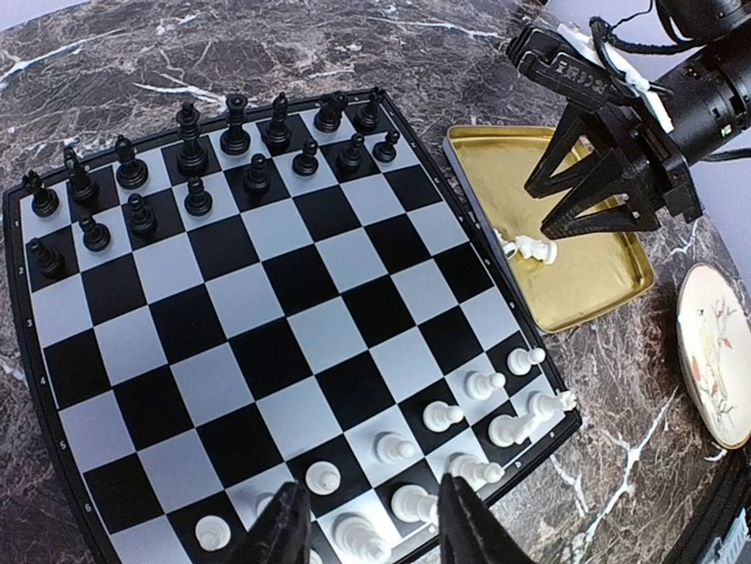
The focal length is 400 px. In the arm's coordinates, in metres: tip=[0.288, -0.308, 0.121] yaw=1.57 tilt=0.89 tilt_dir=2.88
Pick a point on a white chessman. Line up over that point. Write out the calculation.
White chessman: pixel (413, 505)
Spot straight below the gripper: (314, 478)
Error right in the picture ≈ 0.045 m
Error up in the picture ≈ -0.014 m
Picture right, in the arm's axes = (cos(yaw), sin(yaw)) = (cos(1.57), sin(1.57)) = (0.001, 1.000)
Picture up, in the arm's axes = (-sin(yaw), cos(yaw)) = (-1.000, 0.001)
Move = error right · picture right + error up · picture up = 0.045 · (0.001, 1.000) + (-0.014) · (-1.000, 0.001) = (0.014, 0.045) m
New position = tip + move = (0.288, -0.308) + (0.014, 0.045) = (0.302, -0.263) m
Distance to move = √(0.014² + 0.045²) = 0.047 m
Lined up before moving (within 0.02 m)? 0.047 ≥ 0.02, so no
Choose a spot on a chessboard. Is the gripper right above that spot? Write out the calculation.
Chessboard: pixel (251, 288)
Spot straight below the gripper: (314, 478)
Error right in the picture ≈ -0.035 m
Error up in the picture ≈ 0.092 m
Picture right, in the arm's axes = (cos(yaw), sin(yaw)) = (cos(1.57), sin(1.57)) = (0.001, 1.000)
Picture up, in the arm's axes = (-sin(yaw), cos(yaw)) = (-1.000, 0.001)
Move = error right · picture right + error up · picture up = -0.035 · (0.001, 1.000) + 0.092 · (-1.000, 0.001) = (-0.092, -0.035) m
New position = tip + move = (0.288, -0.308) + (-0.092, -0.035) = (0.196, -0.343) m
Distance to move = √((-0.092)² + (-0.035)²) = 0.098 m
Lined up (within 0.02 m)? 0.098 ≥ 0.02, so no
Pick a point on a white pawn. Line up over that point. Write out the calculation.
White pawn: pixel (439, 416)
Spot straight below the gripper: (314, 478)
Error right in the picture ≈ 0.060 m
Error up in the picture ≈ 0.029 m
Picture right, in the arm's axes = (cos(yaw), sin(yaw)) = (cos(1.57), sin(1.57)) = (0.001, 1.000)
Picture up, in the arm's axes = (-sin(yaw), cos(yaw)) = (-1.000, 0.001)
Move = error right · picture right + error up · picture up = 0.060 · (0.001, 1.000) + 0.029 · (-1.000, 0.001) = (-0.029, 0.060) m
New position = tip + move = (0.288, -0.308) + (-0.029, 0.060) = (0.259, -0.248) m
Distance to move = √((-0.029)² + 0.060²) = 0.067 m
Lined up before moving (within 0.02 m)? 0.067 ≥ 0.02, so no
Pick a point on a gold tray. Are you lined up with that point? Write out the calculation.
Gold tray: pixel (601, 270)
Spot straight below the gripper: (314, 478)
Error right in the picture ≈ 0.237 m
Error up in the picture ≈ 0.144 m
Picture right, in the arm's axes = (cos(yaw), sin(yaw)) = (cos(1.57), sin(1.57)) = (0.001, 1.000)
Picture up, in the arm's axes = (-sin(yaw), cos(yaw)) = (-1.000, 0.001)
Move = error right · picture right + error up · picture up = 0.237 · (0.001, 1.000) + 0.144 · (-1.000, 0.001) = (-0.144, 0.237) m
New position = tip + move = (0.288, -0.308) + (-0.144, 0.237) = (0.144, -0.071) m
Distance to move = √((-0.144)² + 0.237²) = 0.277 m
Lined up (within 0.02 m)? 0.277 ≥ 0.02, so no
